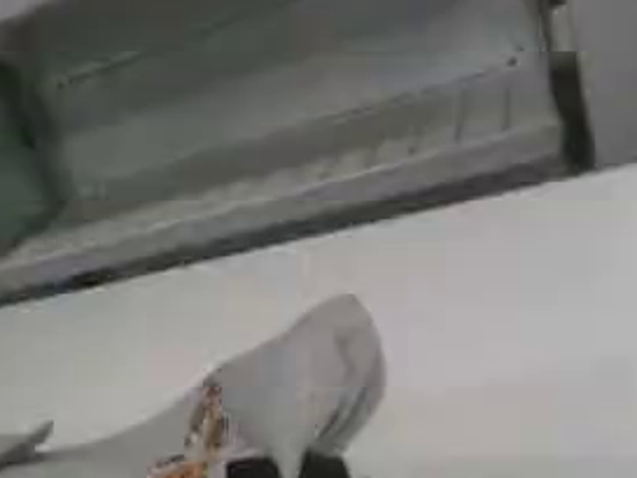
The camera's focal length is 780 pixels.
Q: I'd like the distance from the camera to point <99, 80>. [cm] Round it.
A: Estimated at 142 centimetres.
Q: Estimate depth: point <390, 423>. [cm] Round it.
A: That's 34 centimetres.
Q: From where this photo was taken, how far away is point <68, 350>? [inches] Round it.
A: I'd say 22 inches.
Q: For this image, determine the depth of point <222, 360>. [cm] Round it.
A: Point <222, 360> sits about 45 centimetres away.
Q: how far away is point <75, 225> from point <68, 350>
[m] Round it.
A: I get 0.79 metres.
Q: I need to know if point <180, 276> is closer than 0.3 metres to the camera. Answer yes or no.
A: no
